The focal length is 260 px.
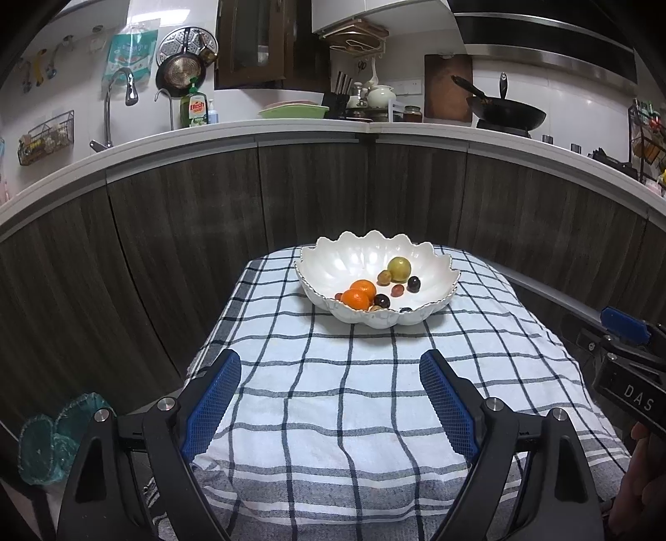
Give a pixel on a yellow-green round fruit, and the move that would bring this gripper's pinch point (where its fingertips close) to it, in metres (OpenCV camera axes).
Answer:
(399,269), offset (0.129, -0.061, 0.333)

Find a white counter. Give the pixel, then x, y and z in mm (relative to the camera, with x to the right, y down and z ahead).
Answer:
(291, 128), at (-105, -421, 602)

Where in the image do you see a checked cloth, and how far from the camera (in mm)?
[333, 400], 268 mm

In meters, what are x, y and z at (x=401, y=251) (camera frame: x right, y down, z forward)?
(0.149, -0.067, 0.519)

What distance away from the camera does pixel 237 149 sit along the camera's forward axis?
1.797ft

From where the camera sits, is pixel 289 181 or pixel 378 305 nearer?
pixel 378 305

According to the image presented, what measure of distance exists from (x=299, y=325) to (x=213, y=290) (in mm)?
387

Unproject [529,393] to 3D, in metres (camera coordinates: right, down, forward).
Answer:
(0.261, 0.144, 0.236)

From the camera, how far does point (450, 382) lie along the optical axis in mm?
84

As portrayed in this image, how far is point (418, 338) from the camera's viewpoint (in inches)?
14.07

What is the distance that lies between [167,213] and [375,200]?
2.314ft

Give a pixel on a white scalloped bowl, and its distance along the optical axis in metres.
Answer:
(433, 272), 0.460 metres

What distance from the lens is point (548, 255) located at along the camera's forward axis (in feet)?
1.671

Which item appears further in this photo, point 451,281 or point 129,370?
point 129,370

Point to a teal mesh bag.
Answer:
(49, 440)

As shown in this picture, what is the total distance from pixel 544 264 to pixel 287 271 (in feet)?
2.256

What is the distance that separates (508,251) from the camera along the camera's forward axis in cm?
60.7

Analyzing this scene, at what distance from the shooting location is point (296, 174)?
0.700 metres

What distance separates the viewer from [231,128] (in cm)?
49.7

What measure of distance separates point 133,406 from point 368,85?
1.722 m

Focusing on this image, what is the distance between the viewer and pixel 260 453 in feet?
0.679

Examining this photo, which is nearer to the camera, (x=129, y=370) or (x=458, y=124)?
(x=129, y=370)
